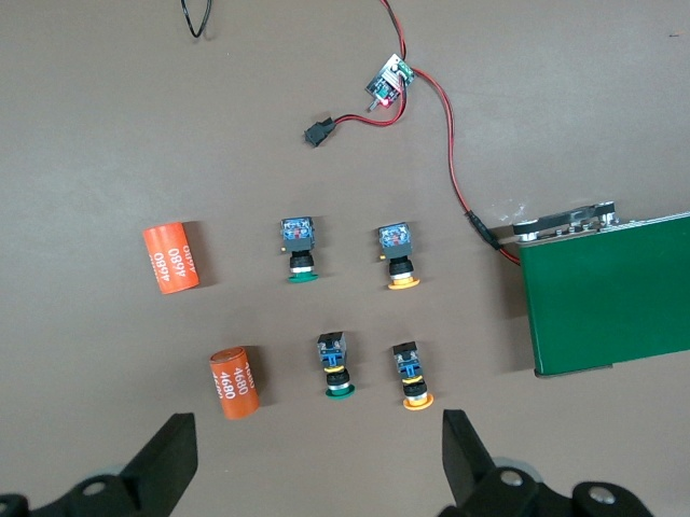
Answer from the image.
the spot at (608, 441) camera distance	55.2 cm
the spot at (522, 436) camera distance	55.6 cm
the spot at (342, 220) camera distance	52.1 cm
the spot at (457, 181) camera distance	50.8 cm
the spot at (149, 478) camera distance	11.5 cm
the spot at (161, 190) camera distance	52.3 cm
